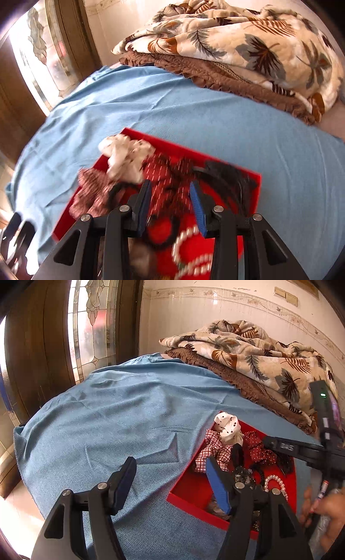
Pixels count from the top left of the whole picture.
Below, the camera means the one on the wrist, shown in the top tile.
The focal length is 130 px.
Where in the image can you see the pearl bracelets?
(189,254)

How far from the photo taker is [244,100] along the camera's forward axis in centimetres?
30.5

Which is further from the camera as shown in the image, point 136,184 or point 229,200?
point 136,184

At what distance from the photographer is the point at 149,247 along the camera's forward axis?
13.1cm

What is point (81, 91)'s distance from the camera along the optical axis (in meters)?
0.408

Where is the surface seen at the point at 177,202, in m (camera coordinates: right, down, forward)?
(0.008, 0.062, 0.144)

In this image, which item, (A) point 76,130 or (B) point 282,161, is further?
(A) point 76,130

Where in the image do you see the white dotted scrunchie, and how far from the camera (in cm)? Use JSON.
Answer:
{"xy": [127, 157], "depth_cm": 17.7}

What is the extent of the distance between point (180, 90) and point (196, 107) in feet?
0.314

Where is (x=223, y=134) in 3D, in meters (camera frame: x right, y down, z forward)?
(0.102, -0.027, 0.240)

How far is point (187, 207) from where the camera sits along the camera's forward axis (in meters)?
0.143

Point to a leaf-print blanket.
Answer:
[248,43]

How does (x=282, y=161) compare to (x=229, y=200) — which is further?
(x=282, y=161)

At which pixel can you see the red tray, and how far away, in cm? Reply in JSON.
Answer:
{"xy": [257, 179], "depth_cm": 15.0}

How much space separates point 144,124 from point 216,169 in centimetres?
17.7

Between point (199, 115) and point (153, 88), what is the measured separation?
165 millimetres

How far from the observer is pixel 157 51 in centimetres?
33.5

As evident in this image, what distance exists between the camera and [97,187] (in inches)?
6.16

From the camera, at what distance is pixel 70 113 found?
33.9 cm

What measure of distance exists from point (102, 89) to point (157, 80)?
0.688 feet

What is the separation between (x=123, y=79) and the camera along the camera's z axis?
408 millimetres

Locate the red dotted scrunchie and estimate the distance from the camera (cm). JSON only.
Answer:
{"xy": [168, 172], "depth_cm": 15.7}
